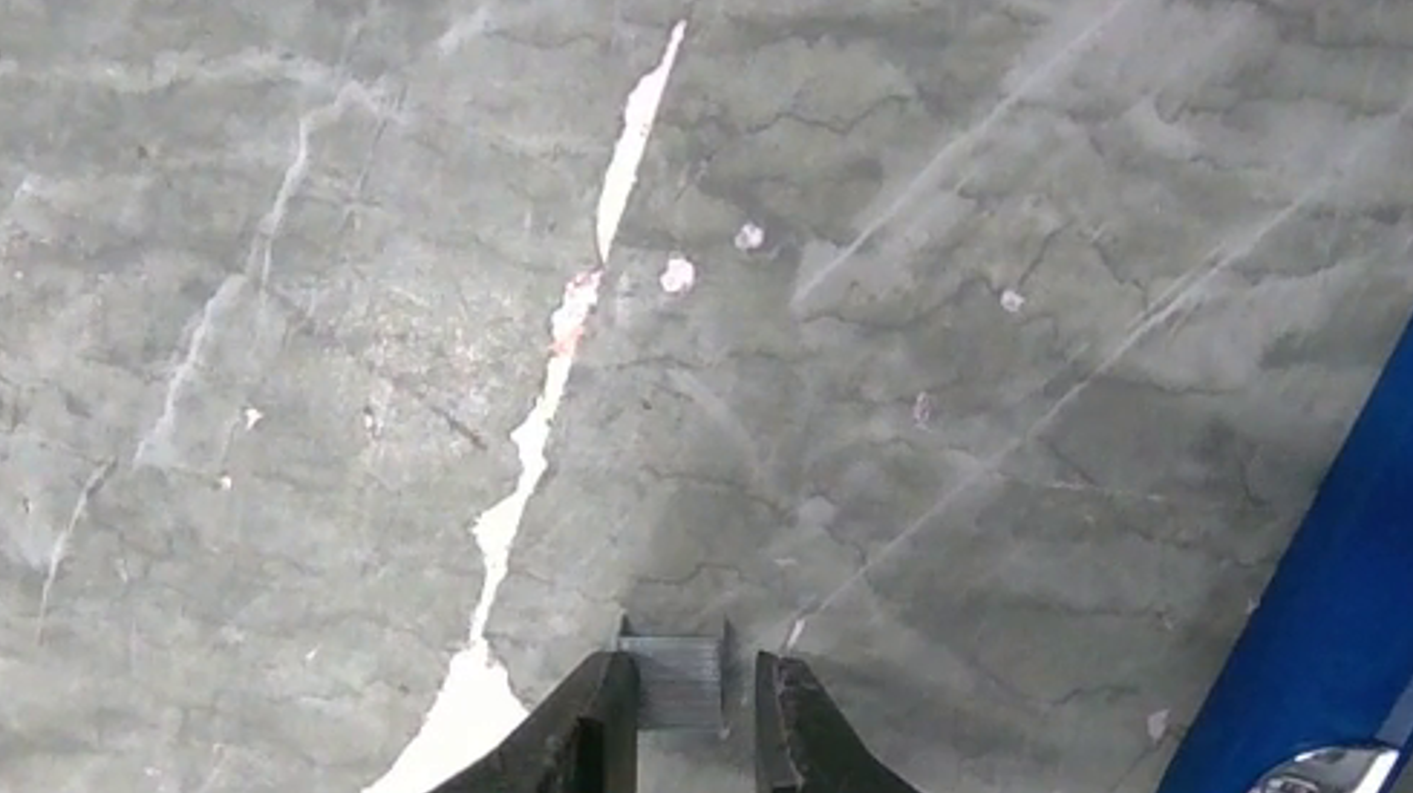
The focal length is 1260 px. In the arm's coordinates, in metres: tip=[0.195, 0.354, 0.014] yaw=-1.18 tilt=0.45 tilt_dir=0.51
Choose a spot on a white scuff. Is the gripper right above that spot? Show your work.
White scuff: at (480, 696)
Where the gripper would land: (699, 666)
Gap right in the image ~ -0.029 m
Gap up in the image ~ -0.007 m
Image right, in the arm's axes = (cos(yaw), sin(yaw)) = (cos(-1.18), sin(-1.18)) = (0.381, -0.925)
Image up, in the arm's axes = (-sin(yaw), cos(yaw)) = (0.925, 0.381)
Move = gap right * image right + gap up * image up = -0.029 * (0.381, -0.925) + (-0.007) * (0.925, 0.381) = (-0.018, 0.024) m
New position = tip + move = (0.195, 0.354) + (-0.018, 0.024) = (0.177, 0.378) m
Distance to move = sqrt((-0.018)**2 + 0.024**2) = 0.030 m
Lined up (within 0.02 m)? 0.030 >= 0.02, so no
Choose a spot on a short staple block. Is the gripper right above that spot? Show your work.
Short staple block: at (676, 664)
Where the gripper would land: (699, 666)
Gap right in the image ~ -0.003 m
Gap up in the image ~ 0.000 m
Image right, in the arm's axes = (cos(yaw), sin(yaw)) = (cos(-1.18), sin(-1.18)) = (0.381, -0.925)
Image up, in the arm's axes = (-sin(yaw), cos(yaw)) = (0.925, 0.381)
Move = gap right * image right + gap up * image up = -0.003 * (0.381, -0.925) + 0.000 * (0.925, 0.381) = (-0.001, 0.003) m
New position = tip + move = (0.195, 0.354) + (-0.001, 0.003) = (0.194, 0.357) m
Distance to move = sqrt((-0.001)**2 + 0.003**2) = 0.003 m
Lined up (within 0.02 m)? 0.003 < 0.02, so yes
